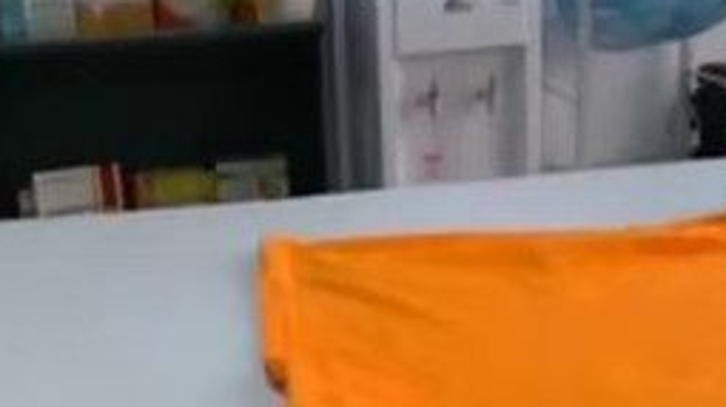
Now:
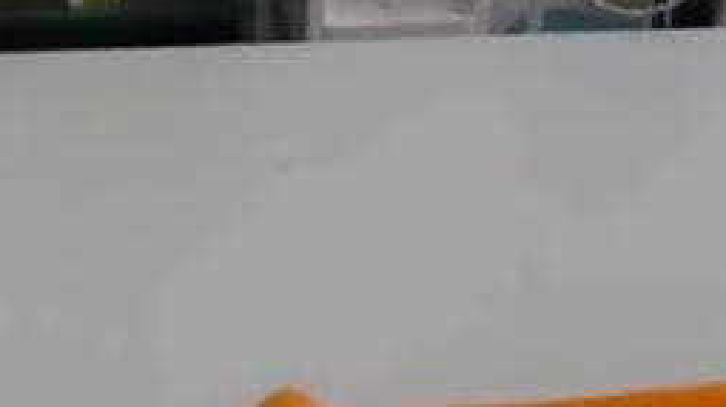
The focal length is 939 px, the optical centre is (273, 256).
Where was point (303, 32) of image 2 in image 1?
hidden
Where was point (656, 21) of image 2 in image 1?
hidden
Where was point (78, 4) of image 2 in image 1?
hidden
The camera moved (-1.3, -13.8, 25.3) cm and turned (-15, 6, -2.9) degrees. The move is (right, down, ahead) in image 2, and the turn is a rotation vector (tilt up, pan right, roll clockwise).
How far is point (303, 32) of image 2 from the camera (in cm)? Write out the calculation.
Same point in image 1: hidden, so can't triangulate
Estimated depth ≈ 145.9 cm
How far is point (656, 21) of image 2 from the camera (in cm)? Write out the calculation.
Same point in image 1: hidden, so can't triangulate
Estimated depth ≈ 176.8 cm
